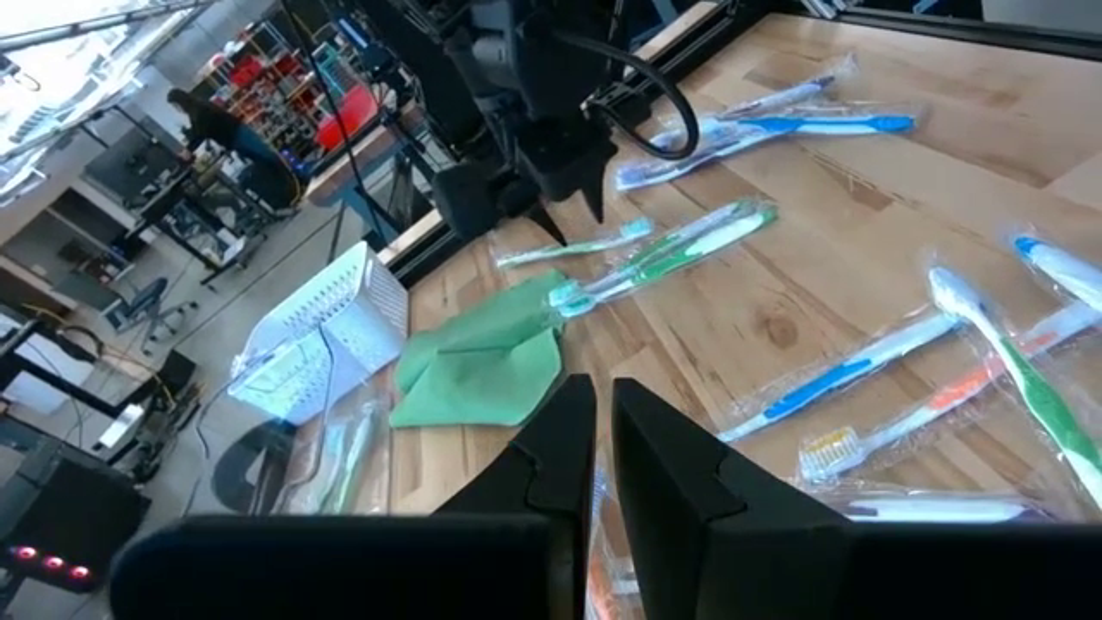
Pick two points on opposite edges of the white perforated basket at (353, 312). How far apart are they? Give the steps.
Physical size ≈ 21.0 cm
Edge pixels: (244, 401), (399, 283)
Apparent size = √((399 - 244)² + (401 - 283)²) = 195 px
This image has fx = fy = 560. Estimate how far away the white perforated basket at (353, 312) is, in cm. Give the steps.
Depth = focal length · physical size / apparent size = 560 · 21.0 / 195 = 60.3 cm
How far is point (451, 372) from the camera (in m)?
0.474
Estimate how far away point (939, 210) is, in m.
0.329
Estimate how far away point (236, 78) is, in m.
4.943
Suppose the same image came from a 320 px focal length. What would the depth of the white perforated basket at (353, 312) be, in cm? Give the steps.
Depth = focal length · physical size / apparent size = 320 · 21.0 / 195 = 34.5 cm
